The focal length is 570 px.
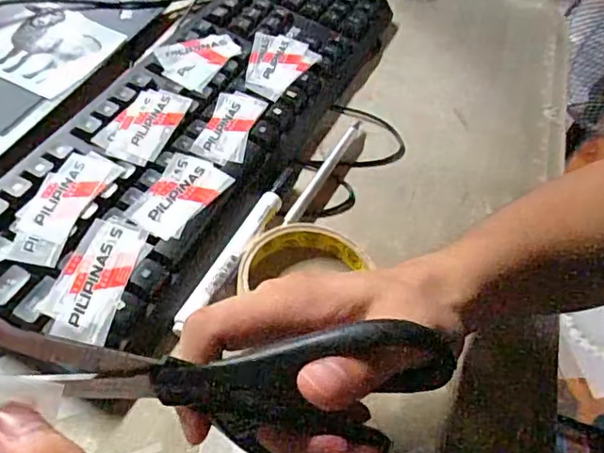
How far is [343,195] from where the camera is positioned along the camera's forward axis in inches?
16.66

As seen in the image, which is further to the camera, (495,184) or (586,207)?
(495,184)

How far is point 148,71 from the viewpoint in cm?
42.4

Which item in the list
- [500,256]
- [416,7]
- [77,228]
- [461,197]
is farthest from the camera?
[416,7]

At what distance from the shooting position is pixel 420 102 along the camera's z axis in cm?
50.7

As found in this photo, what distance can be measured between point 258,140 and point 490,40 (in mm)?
318

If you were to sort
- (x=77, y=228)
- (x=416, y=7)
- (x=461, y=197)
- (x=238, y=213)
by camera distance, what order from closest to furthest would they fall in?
1. (x=77, y=228)
2. (x=238, y=213)
3. (x=461, y=197)
4. (x=416, y=7)

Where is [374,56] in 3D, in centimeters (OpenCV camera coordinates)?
(6.6, -15.8, 51.8)

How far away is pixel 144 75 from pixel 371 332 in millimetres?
306

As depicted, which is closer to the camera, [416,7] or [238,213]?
[238,213]

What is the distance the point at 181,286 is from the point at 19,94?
0.216 m

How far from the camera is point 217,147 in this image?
1.285 ft

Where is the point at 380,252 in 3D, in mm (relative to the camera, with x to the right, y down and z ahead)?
(54, 17, 400)

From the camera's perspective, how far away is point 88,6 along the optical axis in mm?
494

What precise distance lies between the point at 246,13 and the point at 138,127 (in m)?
0.172

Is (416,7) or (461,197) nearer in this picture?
(461,197)

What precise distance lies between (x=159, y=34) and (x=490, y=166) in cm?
31.4

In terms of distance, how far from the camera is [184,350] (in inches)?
8.49

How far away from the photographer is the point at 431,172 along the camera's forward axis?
45.9 cm

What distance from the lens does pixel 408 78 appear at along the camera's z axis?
1.716 feet

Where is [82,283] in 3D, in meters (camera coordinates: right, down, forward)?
(-0.124, 0.031, 0.314)

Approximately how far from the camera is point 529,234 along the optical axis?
325 mm

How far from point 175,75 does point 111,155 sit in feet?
0.313
